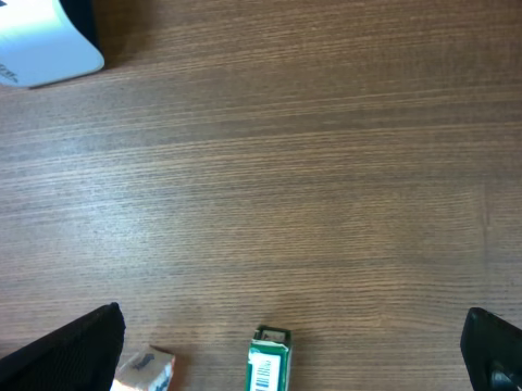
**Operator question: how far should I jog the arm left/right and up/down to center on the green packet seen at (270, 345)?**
1.5 centimetres to the left; 11.4 centimetres down

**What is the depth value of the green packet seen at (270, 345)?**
22.9 centimetres

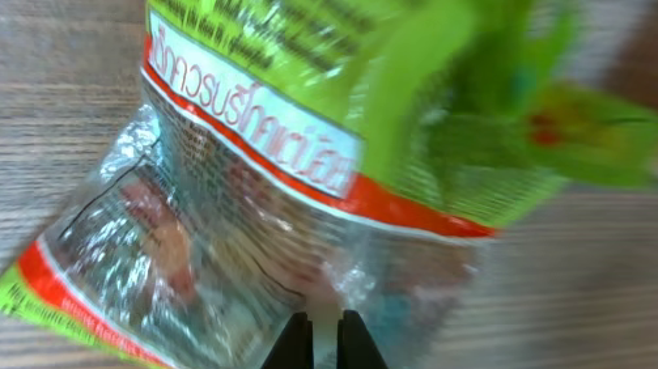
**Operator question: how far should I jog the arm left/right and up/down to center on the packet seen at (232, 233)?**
2.6 centimetres to the left; 0.7 centimetres up

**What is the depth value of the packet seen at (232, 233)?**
11.9 centimetres

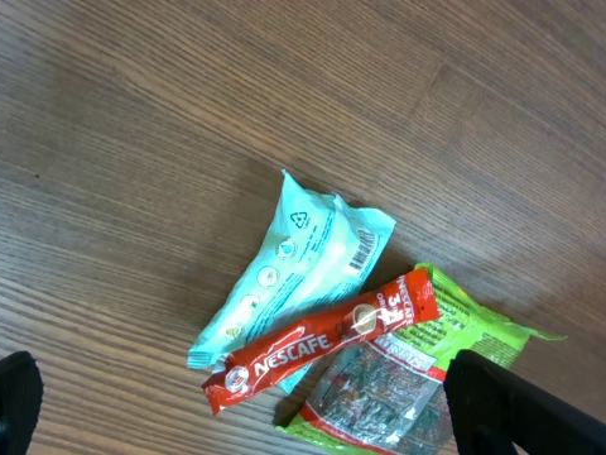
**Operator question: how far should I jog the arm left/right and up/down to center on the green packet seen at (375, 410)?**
9.2 centimetres to the right; 16.8 centimetres down

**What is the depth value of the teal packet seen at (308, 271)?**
22.9 centimetres

